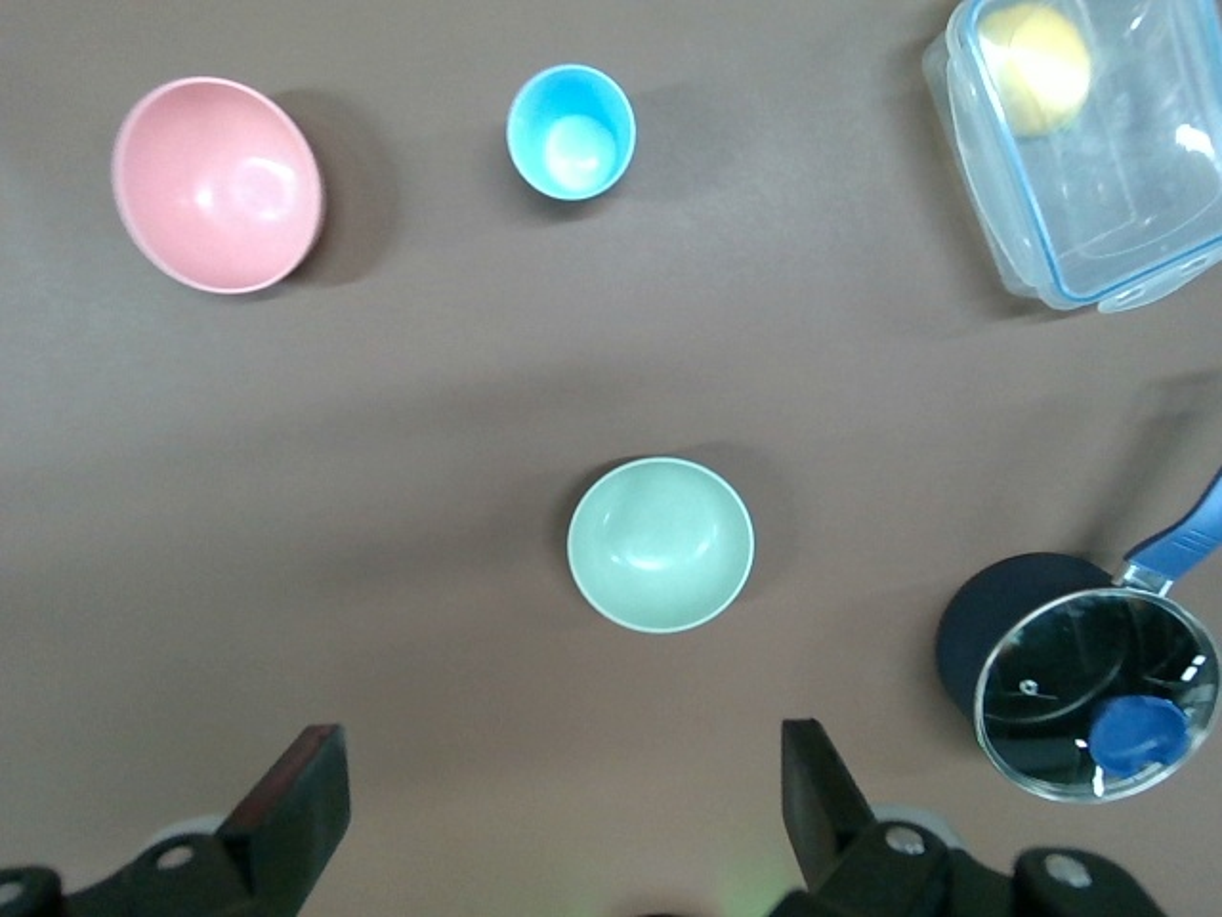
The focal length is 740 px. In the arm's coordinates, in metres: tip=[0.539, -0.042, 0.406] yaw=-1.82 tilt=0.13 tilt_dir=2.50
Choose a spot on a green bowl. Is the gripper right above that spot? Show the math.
Green bowl: at (659, 533)
Spot straight below the gripper: (622, 411)
Gap right in the image ≈ 0.027 m
Gap up in the image ≈ -0.098 m
Image right, in the arm's axes = (cos(yaw), sin(yaw)) = (cos(-1.82), sin(-1.82)) = (-0.247, -0.969)
Image up, in the arm's axes = (-sin(yaw), cos(yaw)) = (0.969, -0.247)
Move = gap right × image right + gap up × image up = 0.027 × (-0.247, -0.969) + (-0.098) × (0.969, -0.247) = (-0.102, -0.002) m
Goal = tip + move = (0.539, -0.042) + (-0.102, -0.002) = (0.437, -0.044) m
Distance to move = √((-0.102)² + (-0.002)²) = 0.102 m
Lined up (within 0.02 m)? 0.102 ≥ 0.02, so no
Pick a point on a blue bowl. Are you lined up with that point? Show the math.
Blue bowl: at (569, 128)
Spot straight below the gripper: (622, 411)
Gap right in the image ≈ -0.034 m
Gap up in the image ≈ 0.199 m
Image right, in the arm's axes = (cos(yaw), sin(yaw)) = (cos(-1.82), sin(-1.82)) = (-0.247, -0.969)
Image up, in the arm's axes = (-sin(yaw), cos(yaw)) = (0.969, -0.247)
Move = gap right × image right + gap up × image up = -0.034 × (-0.247, -0.969) + 0.199 × (0.969, -0.247) = (0.201, -0.016) m
Goal = tip + move = (0.539, -0.042) + (0.201, -0.016) = (0.740, -0.058) m
Distance to move = √(0.201² + (-0.016)²) = 0.202 m
Lined up (within 0.02 m)? 0.202 ≥ 0.02, so no
